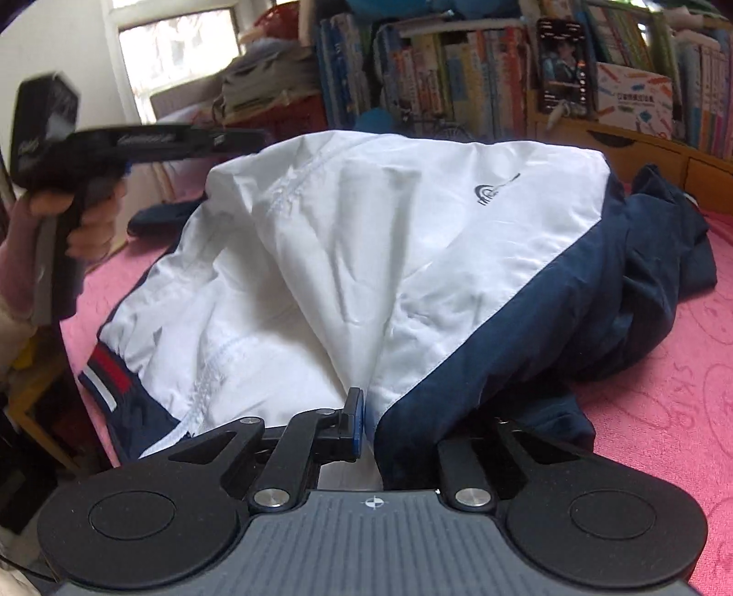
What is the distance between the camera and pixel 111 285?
1.275 ft

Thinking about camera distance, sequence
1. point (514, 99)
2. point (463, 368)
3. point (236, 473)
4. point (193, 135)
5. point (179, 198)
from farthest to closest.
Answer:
point (179, 198)
point (514, 99)
point (193, 135)
point (463, 368)
point (236, 473)

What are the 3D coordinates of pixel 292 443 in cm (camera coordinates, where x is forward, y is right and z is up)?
(7.6, -1.9, -3.0)

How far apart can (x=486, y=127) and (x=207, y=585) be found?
0.62 m

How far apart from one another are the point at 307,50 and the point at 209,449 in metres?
0.68

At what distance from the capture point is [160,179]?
650 millimetres

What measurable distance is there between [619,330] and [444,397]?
9.7cm

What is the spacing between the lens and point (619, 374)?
15.7 centimetres

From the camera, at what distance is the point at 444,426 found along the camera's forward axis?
8.0 centimetres

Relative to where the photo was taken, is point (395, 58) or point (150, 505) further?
point (395, 58)

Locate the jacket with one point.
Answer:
(412, 239)

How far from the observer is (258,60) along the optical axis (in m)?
0.51

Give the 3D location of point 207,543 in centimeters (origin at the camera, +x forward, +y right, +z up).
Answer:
(4.0, -2.6, -3.6)

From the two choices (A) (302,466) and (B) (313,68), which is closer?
(A) (302,466)

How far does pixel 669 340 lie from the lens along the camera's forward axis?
163 millimetres

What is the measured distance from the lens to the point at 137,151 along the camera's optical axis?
148 mm

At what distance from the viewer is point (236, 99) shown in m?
0.58
